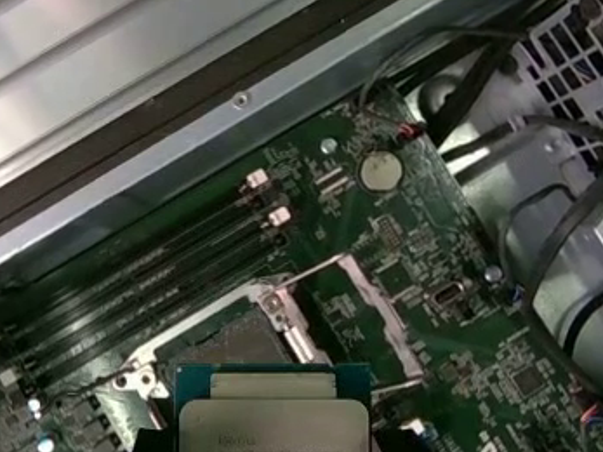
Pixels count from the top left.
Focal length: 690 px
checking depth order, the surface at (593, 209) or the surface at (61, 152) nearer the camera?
The surface at (61, 152).
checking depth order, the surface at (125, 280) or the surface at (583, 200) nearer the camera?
The surface at (583, 200).
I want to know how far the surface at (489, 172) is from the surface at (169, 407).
19.9 cm.
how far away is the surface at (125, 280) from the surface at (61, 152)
15.3 cm.
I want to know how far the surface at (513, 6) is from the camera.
33.8 cm.
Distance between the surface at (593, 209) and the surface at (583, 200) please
0.5 cm.
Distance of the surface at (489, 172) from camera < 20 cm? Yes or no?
No.
